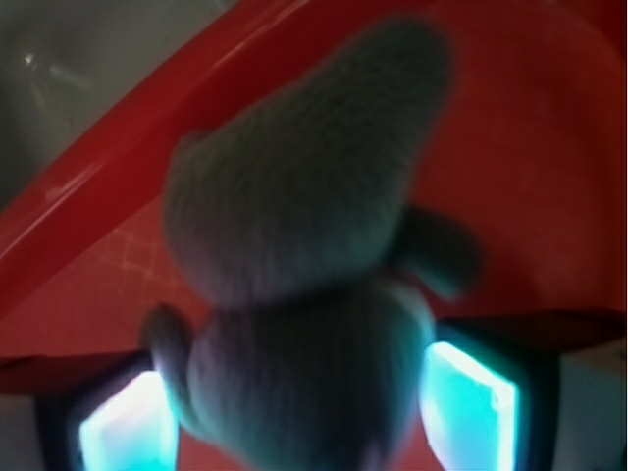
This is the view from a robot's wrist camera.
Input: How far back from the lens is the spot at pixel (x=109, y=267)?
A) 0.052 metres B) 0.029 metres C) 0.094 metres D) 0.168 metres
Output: C
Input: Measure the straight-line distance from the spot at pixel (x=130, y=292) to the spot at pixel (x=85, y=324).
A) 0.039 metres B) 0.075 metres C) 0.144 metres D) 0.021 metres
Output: D
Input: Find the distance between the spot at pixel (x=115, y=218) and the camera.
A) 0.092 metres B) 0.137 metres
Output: A
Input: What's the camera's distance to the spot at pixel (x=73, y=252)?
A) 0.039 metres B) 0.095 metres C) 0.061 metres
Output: B
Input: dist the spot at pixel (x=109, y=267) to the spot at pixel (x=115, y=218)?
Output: 0.015 metres
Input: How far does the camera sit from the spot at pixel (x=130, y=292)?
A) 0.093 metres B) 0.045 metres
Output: A
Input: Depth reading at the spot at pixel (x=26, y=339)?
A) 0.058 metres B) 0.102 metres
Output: B
